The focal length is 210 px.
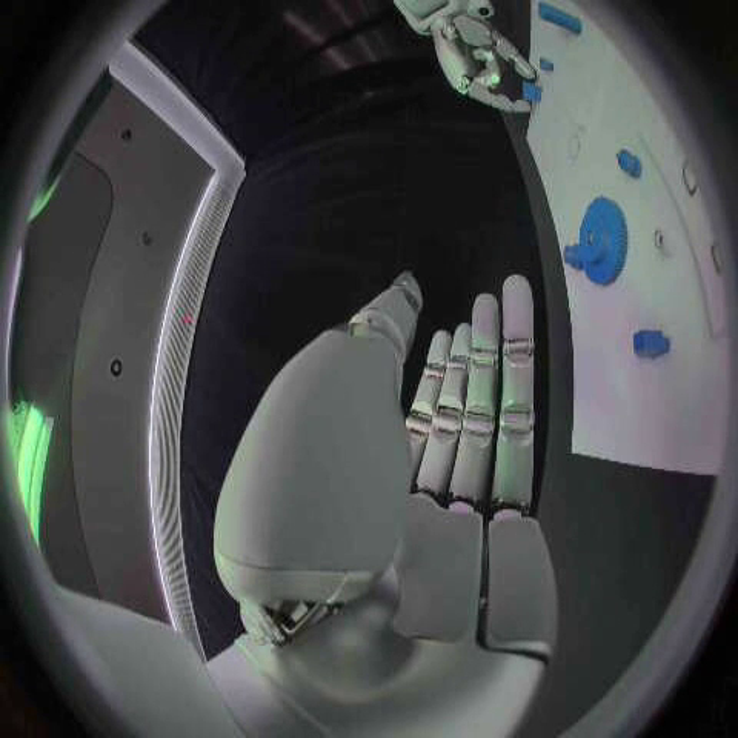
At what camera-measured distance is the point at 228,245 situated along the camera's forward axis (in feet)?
3.221

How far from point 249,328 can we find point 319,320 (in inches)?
13.94

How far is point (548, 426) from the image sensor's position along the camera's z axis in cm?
21.6

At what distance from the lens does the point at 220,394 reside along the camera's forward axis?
760 millimetres

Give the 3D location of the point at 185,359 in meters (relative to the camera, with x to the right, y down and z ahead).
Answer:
(-1.130, -0.046, 0.954)

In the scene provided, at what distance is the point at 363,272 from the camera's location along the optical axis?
0.555 meters

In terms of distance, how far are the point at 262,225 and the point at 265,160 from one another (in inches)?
25.84

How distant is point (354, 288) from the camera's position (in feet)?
1.834

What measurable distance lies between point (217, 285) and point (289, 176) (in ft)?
2.023

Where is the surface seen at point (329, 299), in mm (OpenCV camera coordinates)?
(-125, -162, 587)

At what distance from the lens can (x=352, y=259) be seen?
1.900ft

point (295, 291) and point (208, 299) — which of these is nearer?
point (295, 291)

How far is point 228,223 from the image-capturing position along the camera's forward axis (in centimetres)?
106.6

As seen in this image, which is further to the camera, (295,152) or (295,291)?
(295,152)

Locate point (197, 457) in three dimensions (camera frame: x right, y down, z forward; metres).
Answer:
(-0.904, 0.368, 0.812)

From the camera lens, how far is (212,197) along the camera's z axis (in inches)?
39.98

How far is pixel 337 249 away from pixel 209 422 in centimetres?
83.1

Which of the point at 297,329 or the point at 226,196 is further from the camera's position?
the point at 226,196

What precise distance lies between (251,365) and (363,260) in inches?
19.56

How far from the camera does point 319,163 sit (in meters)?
0.770

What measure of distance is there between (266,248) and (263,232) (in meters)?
0.114
